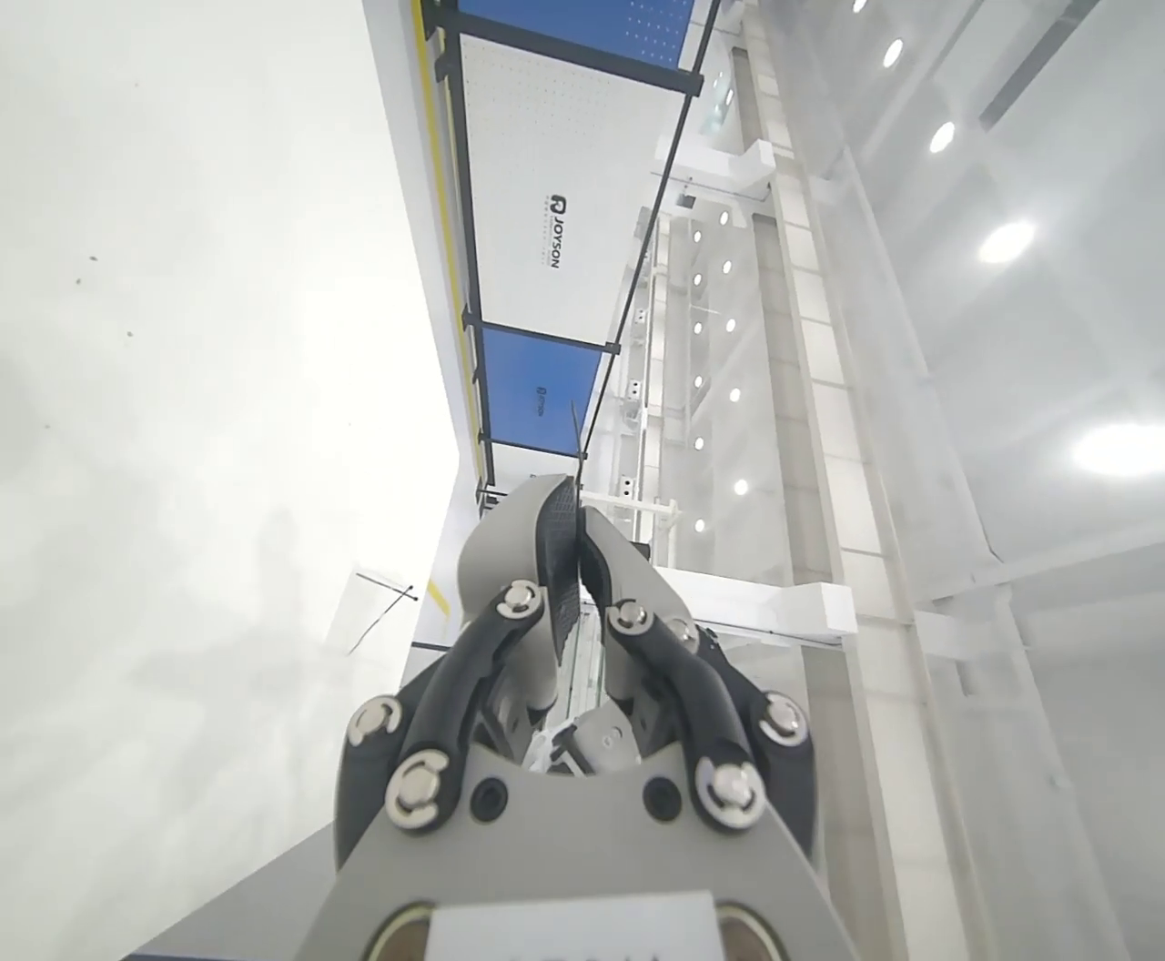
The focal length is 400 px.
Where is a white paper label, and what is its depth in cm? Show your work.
Pixel: (644, 925)
Edges: (430, 926), (717, 926)
Size in pixels = 717 − 430 = 287 px
Physical size ≈ 3.4 cm
Depth = focal length × physical size ÷ size in pixels = 400 × 3.4 ÷ 287 = 4.7 cm
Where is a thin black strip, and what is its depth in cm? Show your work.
Pixel: (685, 81)
Edges: (432, 17), (702, 82)
Size in pixels = √((702 − 432)² + (82 − 17)²) = 278 px
Physical size ≈ 85.7 cm
Depth = focal length × physical size ÷ size in pixels = 400 × 85.7 ÷ 278 = 123.3 cm
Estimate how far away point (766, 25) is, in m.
5.05
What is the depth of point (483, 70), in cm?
132.5
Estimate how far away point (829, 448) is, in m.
3.49
